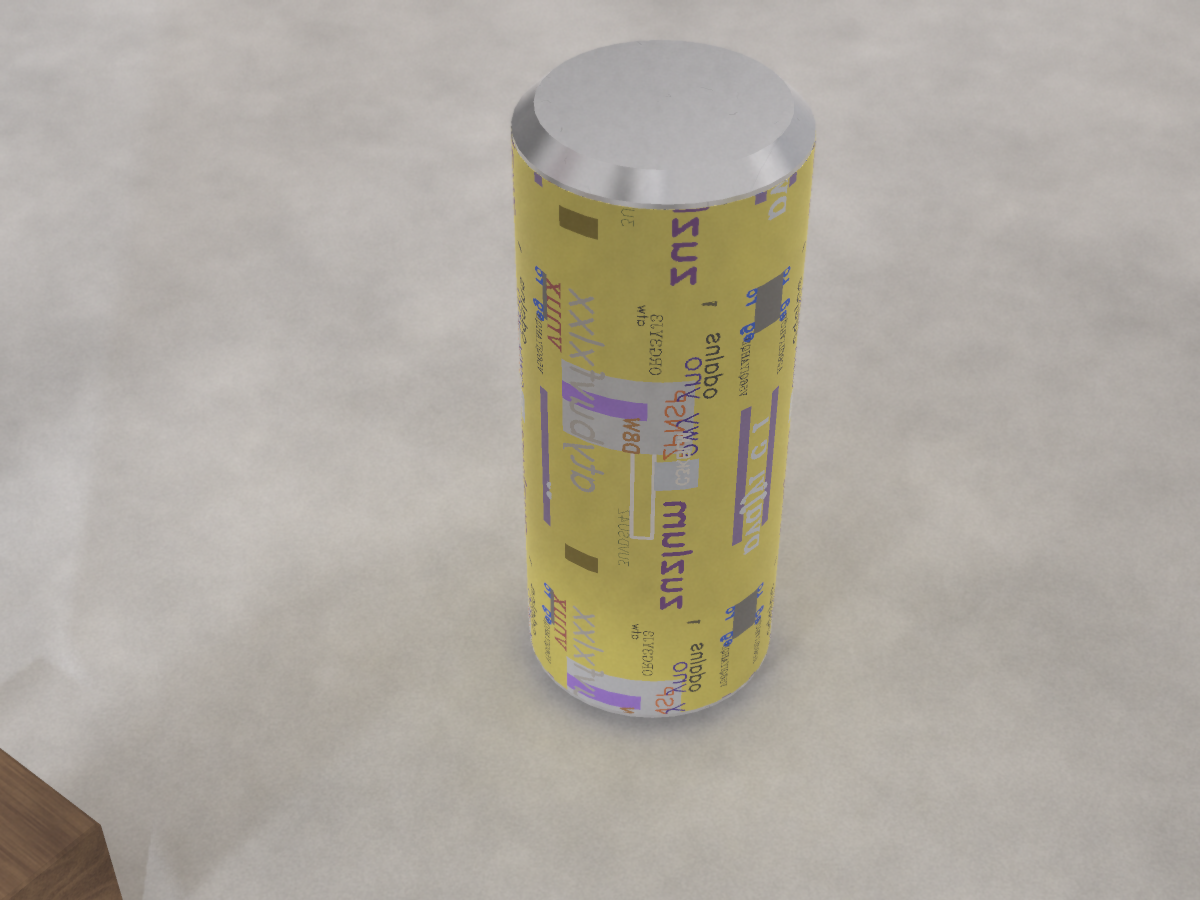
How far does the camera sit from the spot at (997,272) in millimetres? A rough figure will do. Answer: Approximately 501 millimetres.
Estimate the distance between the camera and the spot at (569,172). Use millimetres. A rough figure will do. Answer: Approximately 293 millimetres.
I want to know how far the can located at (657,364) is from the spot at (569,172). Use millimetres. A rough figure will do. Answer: Approximately 38 millimetres.
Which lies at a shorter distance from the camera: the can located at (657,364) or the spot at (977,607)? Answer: The can located at (657,364).
